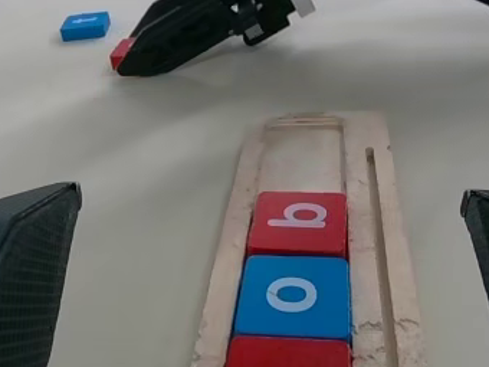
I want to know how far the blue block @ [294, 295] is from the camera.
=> 0.151 m.
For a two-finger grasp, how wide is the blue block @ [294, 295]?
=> 0.029 m.
